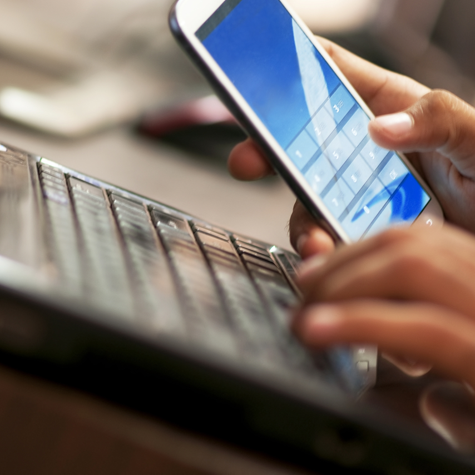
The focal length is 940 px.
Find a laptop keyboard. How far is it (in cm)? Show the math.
Position in the image: (171, 271)
Edges: (45, 206), (313, 359)
Span in pixels = sqrt((313 - 45)^2 + (359 - 206)^2) = 309 px
True span ≈ 13.0 cm
Depth = focal length * true span / span in pixels = 940 * 13.0 / 309 = 39.5 cm
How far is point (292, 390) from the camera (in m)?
0.333
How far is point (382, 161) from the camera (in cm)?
58.0
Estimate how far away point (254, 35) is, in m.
0.520
